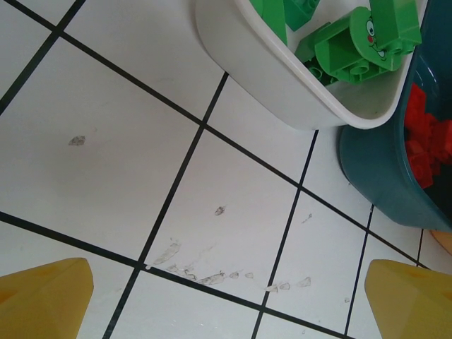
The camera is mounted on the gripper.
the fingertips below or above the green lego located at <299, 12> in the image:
below
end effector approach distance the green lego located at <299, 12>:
19.2 centimetres
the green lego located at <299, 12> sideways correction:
5.8 centimetres to the right
